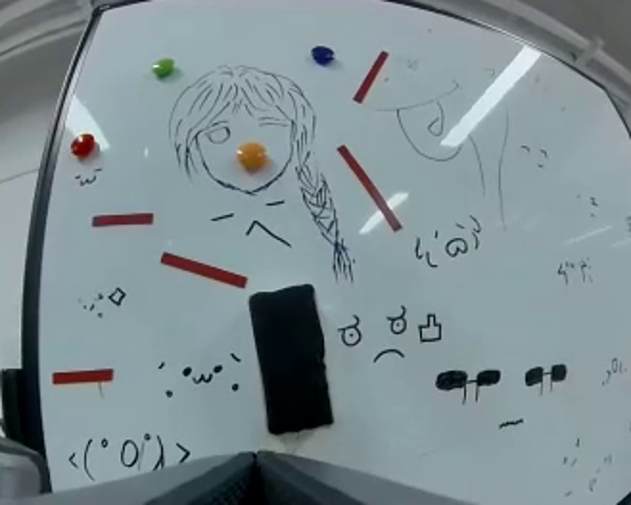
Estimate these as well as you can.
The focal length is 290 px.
1. Distance of point column 300, row 166 from the lens, in centimetres?
29.5 cm.
2. depth from camera for point column 453, row 121
In centimetres, please.
Estimated at 37.1 cm.
3. Compute the depth of point column 0, row 239 in camera coordinates. In centimetres, please.
Somewhere near 96.1 cm.
4. Find the distance between point column 499, row 277 and the camera. In centimetres, please.
I'd estimate 30.5 cm.
5. Next: point column 12, row 210 or point column 198, row 181, which is closer to the camera?
Point column 198, row 181, by the look of it.
6. From where this photo was taken, how far away is point column 407, row 248, in centimetres?
28.9 cm from the camera.
